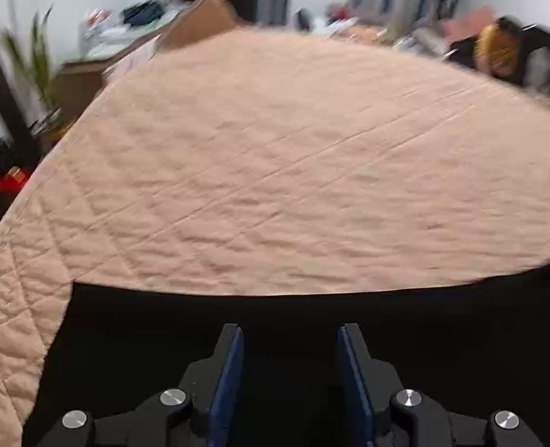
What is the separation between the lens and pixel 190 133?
0.25 meters

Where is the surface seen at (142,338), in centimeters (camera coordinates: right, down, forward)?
(-5.8, 4.9, 13.2)

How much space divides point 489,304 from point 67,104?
187.1 cm

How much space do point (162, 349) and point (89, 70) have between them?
167.4cm

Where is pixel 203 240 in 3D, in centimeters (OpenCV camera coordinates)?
(-3.8, 0.9, 17.8)

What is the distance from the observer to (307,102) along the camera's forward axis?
0.31 m

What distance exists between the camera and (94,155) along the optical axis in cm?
22.6

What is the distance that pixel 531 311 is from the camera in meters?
0.15

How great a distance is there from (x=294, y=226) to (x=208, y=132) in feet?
0.38

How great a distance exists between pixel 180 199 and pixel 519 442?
199mm

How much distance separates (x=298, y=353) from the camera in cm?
13.2

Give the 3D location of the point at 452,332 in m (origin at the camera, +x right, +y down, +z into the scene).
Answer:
(0.085, 0.051, 0.140)

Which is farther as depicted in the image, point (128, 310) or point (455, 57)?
point (455, 57)

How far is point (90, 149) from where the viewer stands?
23.1 cm

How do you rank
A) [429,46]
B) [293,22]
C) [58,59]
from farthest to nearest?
[293,22] → [429,46] → [58,59]

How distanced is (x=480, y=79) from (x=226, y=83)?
1.621 feet

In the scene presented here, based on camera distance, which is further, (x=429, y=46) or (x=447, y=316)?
(x=429, y=46)

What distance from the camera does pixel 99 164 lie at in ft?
0.72

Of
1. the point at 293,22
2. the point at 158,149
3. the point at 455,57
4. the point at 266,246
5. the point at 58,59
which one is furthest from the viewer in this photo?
the point at 293,22

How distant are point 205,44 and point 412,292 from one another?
17.67 inches

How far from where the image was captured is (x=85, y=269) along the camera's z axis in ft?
0.51

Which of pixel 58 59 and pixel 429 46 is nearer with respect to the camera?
pixel 58 59

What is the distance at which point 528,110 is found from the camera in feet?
1.48
